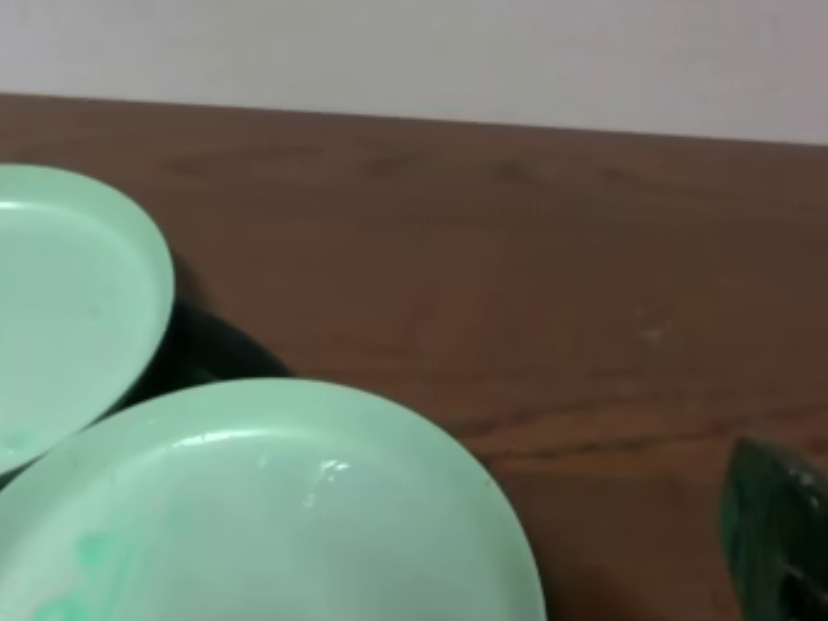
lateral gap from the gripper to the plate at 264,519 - 1.8 cm to the left.
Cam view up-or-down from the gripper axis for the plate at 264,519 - Down.
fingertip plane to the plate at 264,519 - 13.3 cm.
